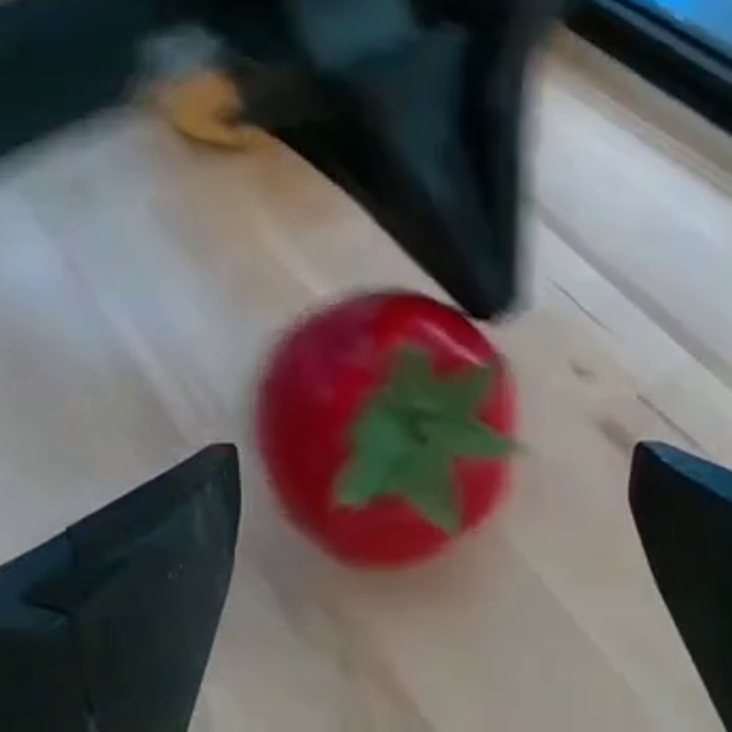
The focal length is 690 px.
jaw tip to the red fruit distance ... 1.5 inches.
